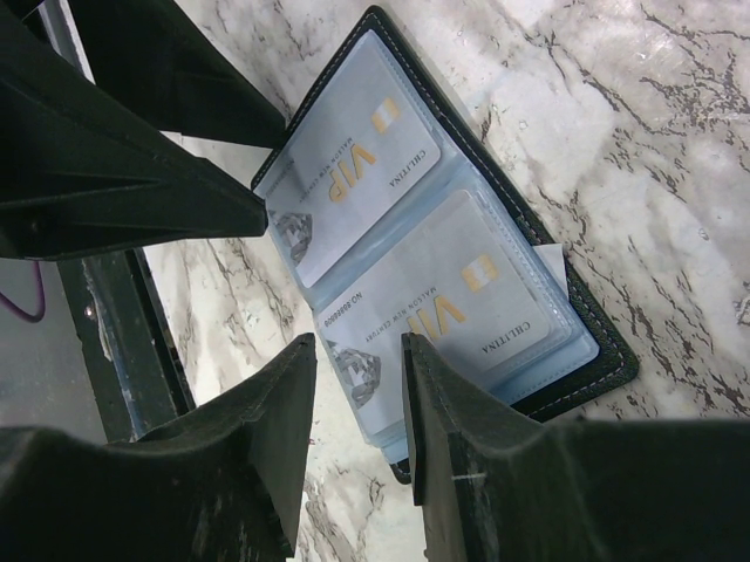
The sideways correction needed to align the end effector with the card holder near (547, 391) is six centimetres right.
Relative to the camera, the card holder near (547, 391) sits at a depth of fourteen centimetres.
